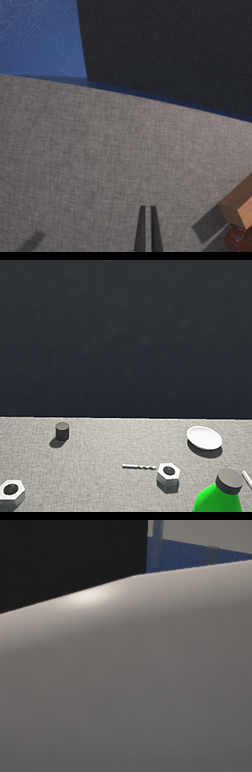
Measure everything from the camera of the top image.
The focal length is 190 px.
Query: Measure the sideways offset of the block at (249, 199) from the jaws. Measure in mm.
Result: 118 right
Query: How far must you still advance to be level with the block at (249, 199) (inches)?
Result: 2.0
